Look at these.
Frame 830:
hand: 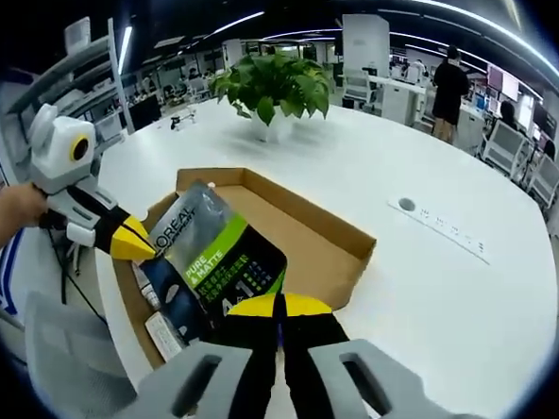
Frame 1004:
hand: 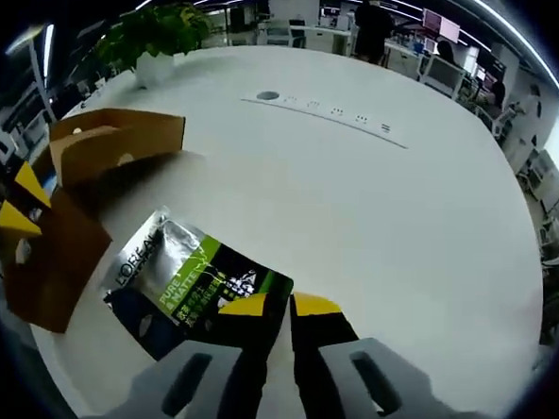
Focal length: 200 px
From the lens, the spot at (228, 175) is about 205 millimeters away.
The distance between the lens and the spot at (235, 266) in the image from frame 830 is 151 millimeters.
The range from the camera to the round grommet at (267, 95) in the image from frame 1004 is 323 millimeters.
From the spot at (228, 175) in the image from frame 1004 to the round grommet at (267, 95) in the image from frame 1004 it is 212 millimeters.
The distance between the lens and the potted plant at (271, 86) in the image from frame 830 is 459 millimeters.
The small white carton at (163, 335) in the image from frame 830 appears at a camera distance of 161 millimeters.
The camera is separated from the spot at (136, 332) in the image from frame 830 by 141 millimeters.
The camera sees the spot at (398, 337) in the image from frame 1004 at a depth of 112 millimeters.
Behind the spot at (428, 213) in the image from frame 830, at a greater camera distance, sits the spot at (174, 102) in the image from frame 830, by 4237 millimeters.
